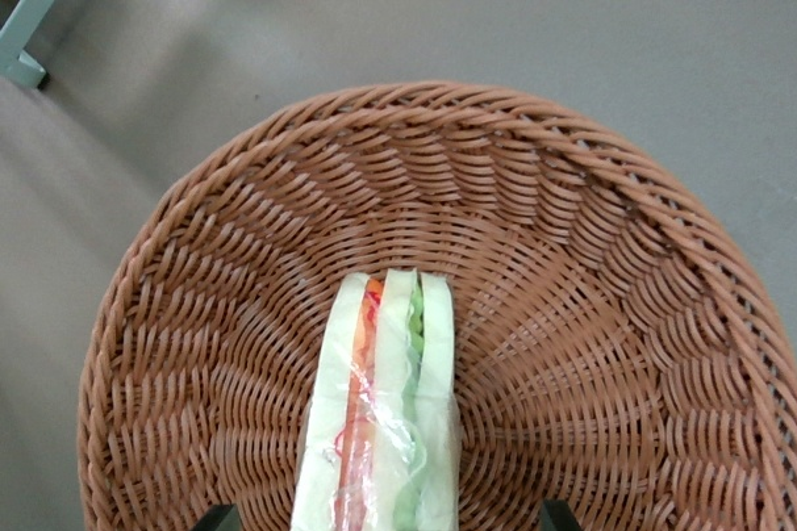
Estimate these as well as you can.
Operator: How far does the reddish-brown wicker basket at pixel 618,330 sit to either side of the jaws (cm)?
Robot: 9.8 right
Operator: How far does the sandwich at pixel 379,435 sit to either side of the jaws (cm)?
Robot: 0.3 left
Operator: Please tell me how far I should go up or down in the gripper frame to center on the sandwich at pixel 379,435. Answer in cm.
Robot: 1.3 up
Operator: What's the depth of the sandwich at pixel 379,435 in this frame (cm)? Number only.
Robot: 17.0
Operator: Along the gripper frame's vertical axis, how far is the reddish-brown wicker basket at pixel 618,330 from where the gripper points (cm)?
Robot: 3.8 up
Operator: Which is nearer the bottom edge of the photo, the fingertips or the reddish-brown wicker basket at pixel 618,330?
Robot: the fingertips
